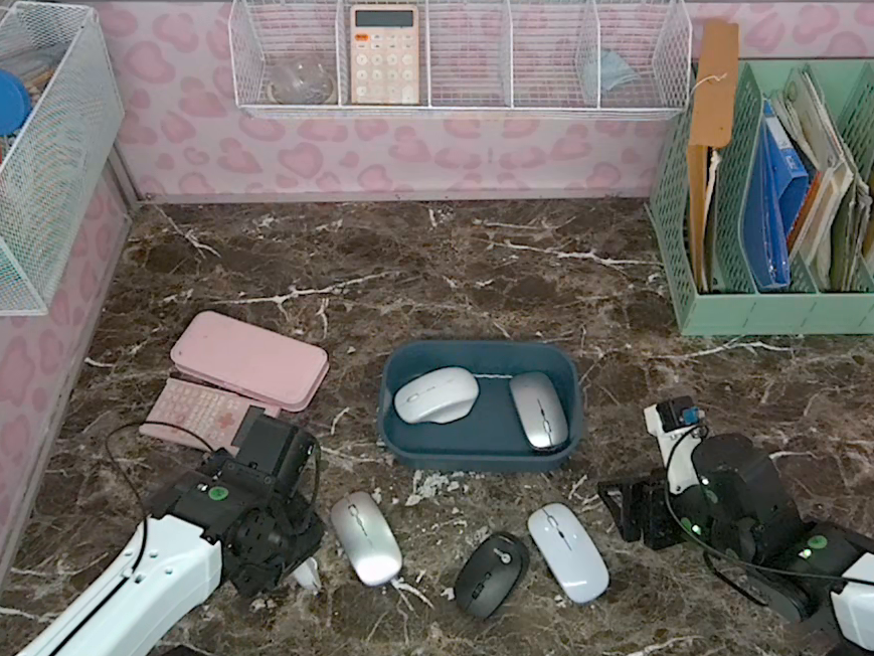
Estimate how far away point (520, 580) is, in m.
0.837
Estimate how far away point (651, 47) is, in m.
1.024
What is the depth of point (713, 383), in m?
1.011
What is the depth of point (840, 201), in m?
0.943
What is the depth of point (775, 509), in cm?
65.5
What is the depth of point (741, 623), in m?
0.820
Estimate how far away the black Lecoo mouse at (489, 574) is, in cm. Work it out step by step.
Physical span ≈ 9.5 cm
Edges: (467, 613), (511, 534)
Span in the image = √((511 - 467)² + (613 - 534)²) = 90 px
Focal length ≈ 750 px
Depth = focal length × physical span / span in the image = 750 × 9.5 / 90 = 79.2 cm
